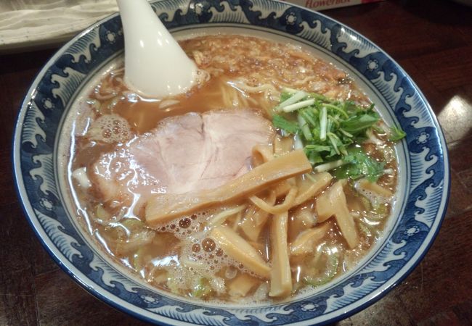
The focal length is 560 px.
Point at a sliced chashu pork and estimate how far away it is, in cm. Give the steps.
Location: (182, 155)
Edge pixels: (96, 182), (271, 126)
Size in pixels = sqrt((271 - 96)^2 + (182 - 126)^2) = 184 px
Actual size ≈ 9.0 cm
Distance = focal length * actual size / size in pixels = 560 * 9.0 / 184 = 27.4 cm
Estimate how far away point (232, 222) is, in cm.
25.1
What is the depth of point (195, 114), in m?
0.29
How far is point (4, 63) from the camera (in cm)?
31.3
